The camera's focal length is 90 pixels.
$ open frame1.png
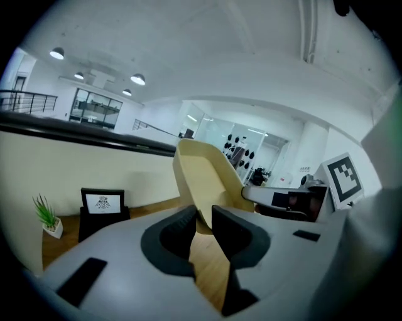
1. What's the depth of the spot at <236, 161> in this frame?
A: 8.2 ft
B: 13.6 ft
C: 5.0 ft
C
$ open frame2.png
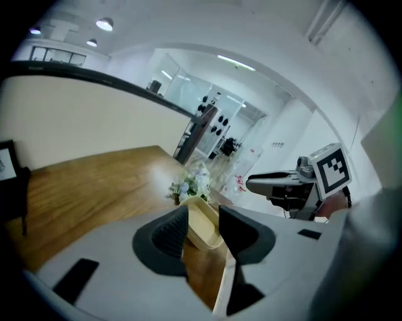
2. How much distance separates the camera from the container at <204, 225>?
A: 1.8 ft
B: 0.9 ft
B
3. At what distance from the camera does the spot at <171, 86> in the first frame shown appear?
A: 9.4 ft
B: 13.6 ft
A
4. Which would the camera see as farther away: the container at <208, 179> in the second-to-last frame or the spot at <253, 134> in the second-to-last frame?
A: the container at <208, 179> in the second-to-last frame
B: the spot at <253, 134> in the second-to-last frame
B
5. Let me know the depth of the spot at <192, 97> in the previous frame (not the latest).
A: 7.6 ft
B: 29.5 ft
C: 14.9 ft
A
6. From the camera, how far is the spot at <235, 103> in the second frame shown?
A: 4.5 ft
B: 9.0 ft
B
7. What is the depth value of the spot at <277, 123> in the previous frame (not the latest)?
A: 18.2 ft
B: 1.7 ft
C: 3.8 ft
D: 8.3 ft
D
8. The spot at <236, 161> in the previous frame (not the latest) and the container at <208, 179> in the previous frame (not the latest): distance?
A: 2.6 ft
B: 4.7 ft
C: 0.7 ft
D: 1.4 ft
B
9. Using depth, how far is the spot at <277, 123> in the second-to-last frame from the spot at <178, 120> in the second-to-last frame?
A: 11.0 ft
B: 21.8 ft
A
